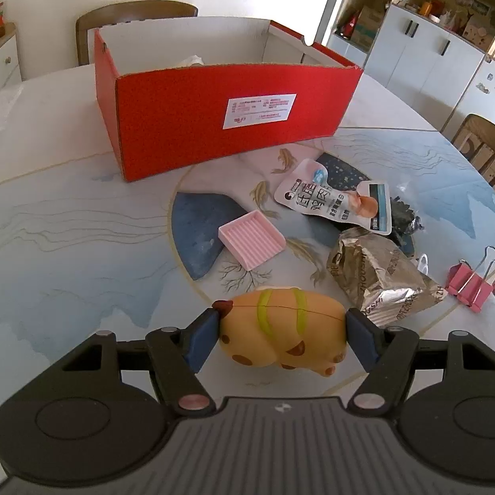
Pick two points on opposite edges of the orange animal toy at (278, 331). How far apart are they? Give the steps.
Real size ≈ 4.0 cm
Opposite edges: (274, 365), (285, 287)
Size in pixels = √((285 - 274)² + (365 - 287)²) = 79 px
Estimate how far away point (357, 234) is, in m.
0.247
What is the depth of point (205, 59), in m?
0.385
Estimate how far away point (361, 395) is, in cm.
6.2
